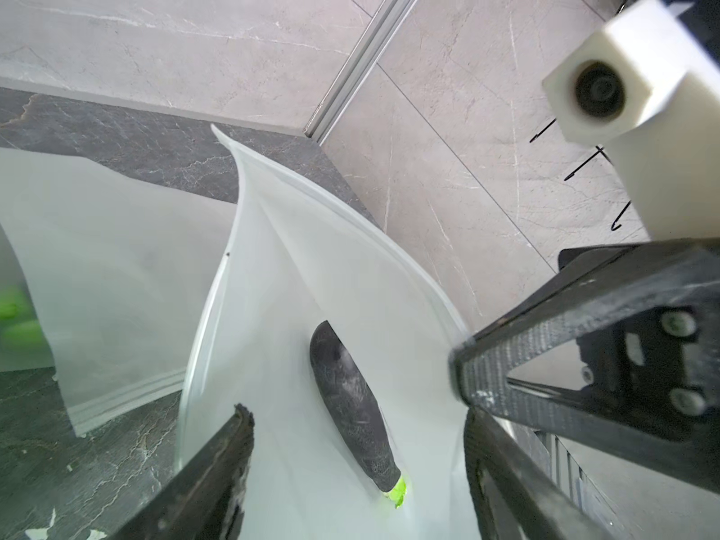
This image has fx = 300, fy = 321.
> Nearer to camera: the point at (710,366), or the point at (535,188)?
the point at (710,366)
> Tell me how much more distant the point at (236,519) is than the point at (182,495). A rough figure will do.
about 0.03 m
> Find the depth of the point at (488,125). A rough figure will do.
about 0.52 m
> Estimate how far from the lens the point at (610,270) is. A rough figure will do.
about 0.10 m
